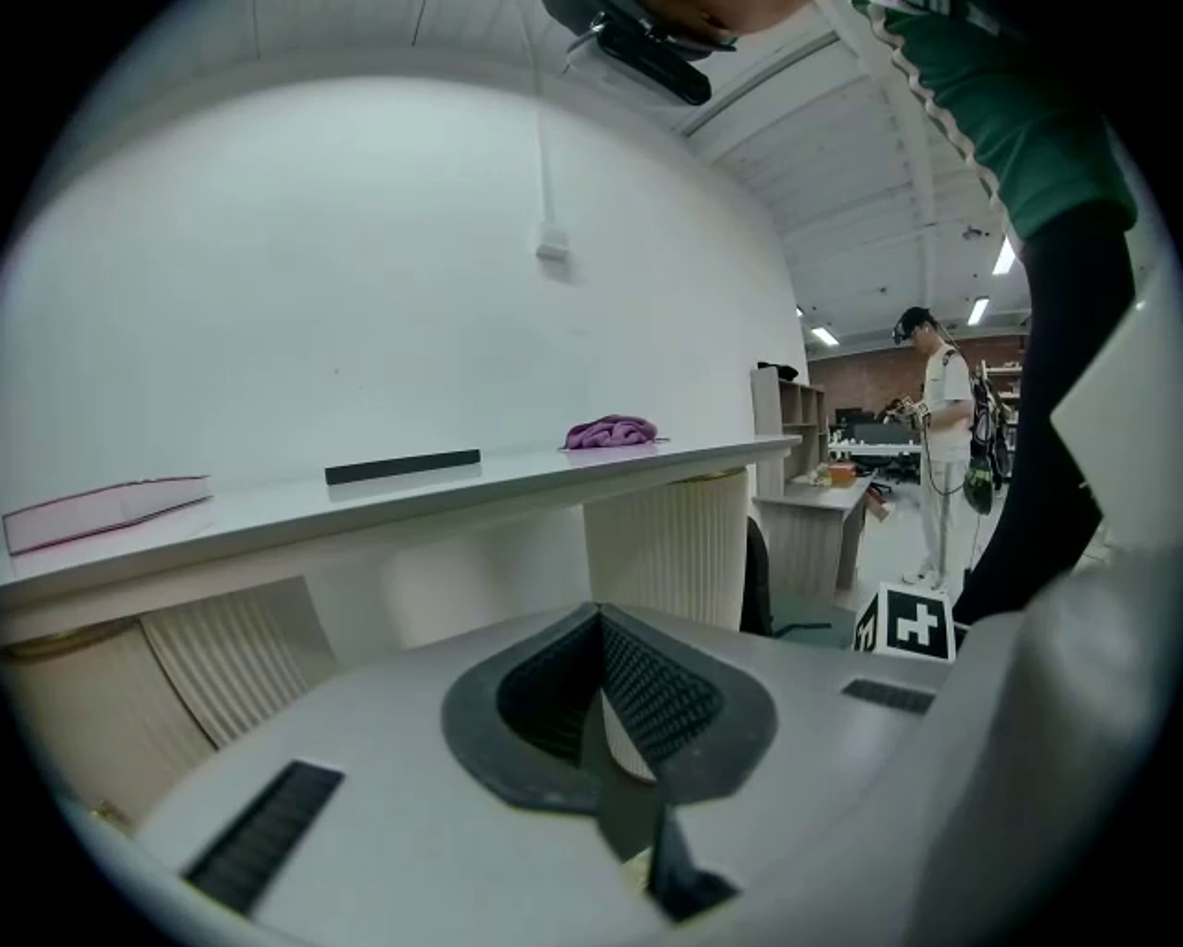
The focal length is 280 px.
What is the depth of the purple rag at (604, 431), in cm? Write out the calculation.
Real span ≈ 15.0 cm
Opposite edges: (567, 434), (655, 428)
Span in the image = sqrt((655 - 567)^2 + (434 - 428)^2) = 88 px
Distance = focal length * real span / span in the image = 280 * 15.0 / 88 = 47.7 cm
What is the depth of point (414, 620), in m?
0.53
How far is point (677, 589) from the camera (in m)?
0.36
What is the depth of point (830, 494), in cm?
106.2
